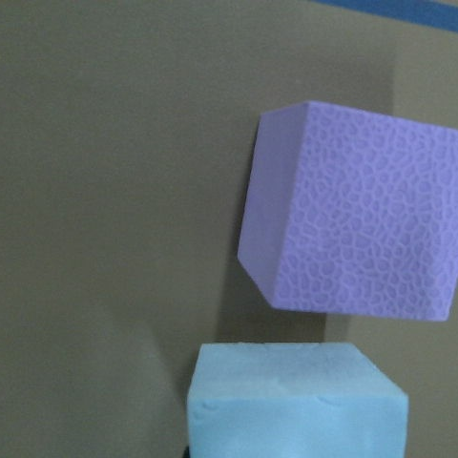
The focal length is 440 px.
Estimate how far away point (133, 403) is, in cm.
19.3
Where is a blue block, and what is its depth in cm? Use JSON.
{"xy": [263, 400], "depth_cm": 11.8}
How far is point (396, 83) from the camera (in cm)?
18.7
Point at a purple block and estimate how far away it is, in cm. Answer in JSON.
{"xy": [361, 202], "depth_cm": 12.9}
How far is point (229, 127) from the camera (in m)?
0.176
